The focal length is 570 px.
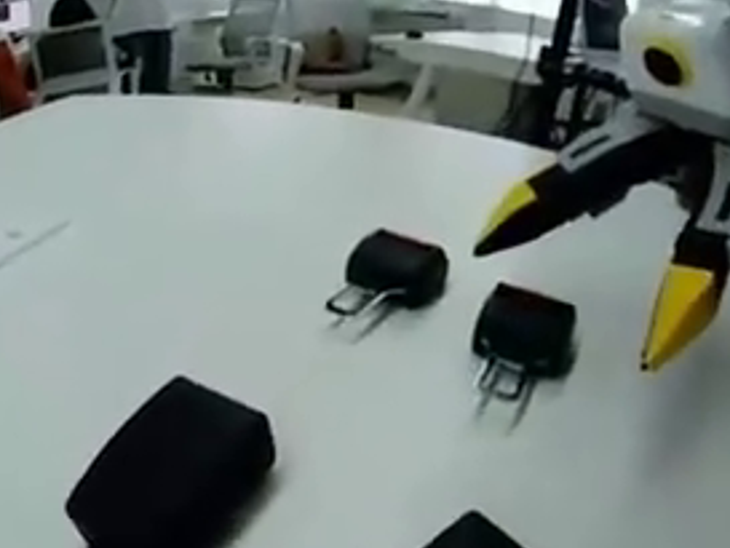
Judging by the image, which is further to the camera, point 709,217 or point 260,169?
point 260,169

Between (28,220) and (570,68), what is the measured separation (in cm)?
75.5

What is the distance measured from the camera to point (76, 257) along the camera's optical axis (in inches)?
15.40

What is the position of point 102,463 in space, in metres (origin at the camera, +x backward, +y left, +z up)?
(-0.187, 0.099, -0.066)

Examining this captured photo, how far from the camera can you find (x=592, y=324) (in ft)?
1.106

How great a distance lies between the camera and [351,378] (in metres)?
0.280

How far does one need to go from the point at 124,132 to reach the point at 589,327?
656 mm

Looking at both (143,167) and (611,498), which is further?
(143,167)

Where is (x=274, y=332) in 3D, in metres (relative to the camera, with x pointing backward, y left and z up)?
(-0.312, 0.050, -0.032)

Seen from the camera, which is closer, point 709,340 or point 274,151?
point 709,340

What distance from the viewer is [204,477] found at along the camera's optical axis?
186 mm

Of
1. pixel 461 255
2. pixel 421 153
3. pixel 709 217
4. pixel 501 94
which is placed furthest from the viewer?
pixel 501 94

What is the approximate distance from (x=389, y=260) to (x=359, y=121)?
46.5 cm

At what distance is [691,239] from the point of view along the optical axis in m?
0.229

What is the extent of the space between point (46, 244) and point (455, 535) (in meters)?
0.399

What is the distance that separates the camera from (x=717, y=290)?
218 mm

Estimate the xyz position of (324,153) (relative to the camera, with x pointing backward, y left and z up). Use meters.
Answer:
(-0.610, 0.044, 0.132)

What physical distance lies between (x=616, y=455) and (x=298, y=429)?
150mm

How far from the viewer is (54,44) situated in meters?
2.613

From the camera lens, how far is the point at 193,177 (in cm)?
54.3

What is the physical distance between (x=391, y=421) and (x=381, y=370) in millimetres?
38

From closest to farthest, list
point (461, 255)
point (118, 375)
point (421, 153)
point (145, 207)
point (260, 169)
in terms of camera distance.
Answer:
point (118, 375) < point (461, 255) < point (145, 207) < point (260, 169) < point (421, 153)

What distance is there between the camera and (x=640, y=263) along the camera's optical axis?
425mm
